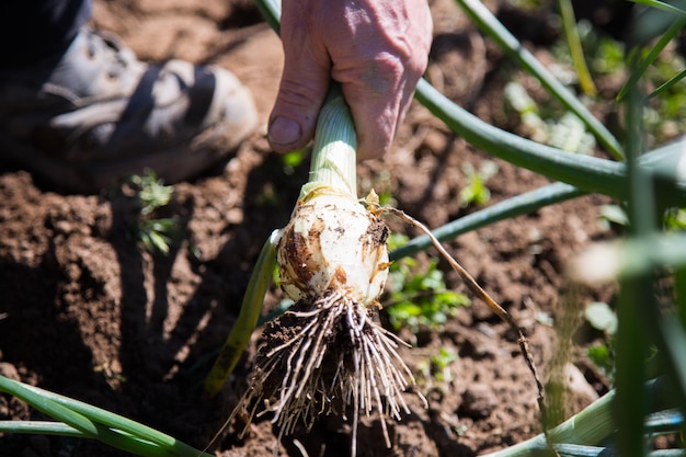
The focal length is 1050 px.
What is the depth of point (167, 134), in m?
0.915
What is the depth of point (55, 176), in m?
0.902
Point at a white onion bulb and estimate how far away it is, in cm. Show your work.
Pixel: (333, 250)
Opposite edges: (281, 237), (388, 264)
Size in pixels = sqrt((388 - 281)^2 + (264 - 237)^2) = 110 px
Real size ≈ 7.0 cm
Distance from the camera = focal length * real size / size in pixels = 1050 * 7.0 / 110 = 66.8 cm
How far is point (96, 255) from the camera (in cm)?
82.6
